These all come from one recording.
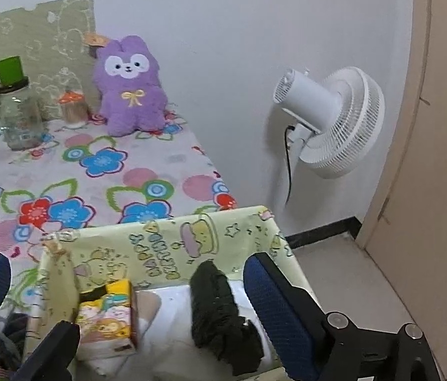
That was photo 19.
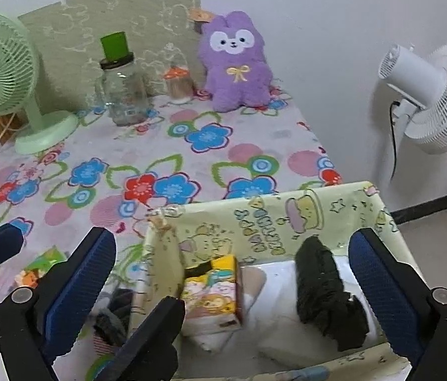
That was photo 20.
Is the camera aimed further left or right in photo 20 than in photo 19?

left

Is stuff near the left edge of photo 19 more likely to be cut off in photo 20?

no

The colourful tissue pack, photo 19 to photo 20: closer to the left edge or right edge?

right edge

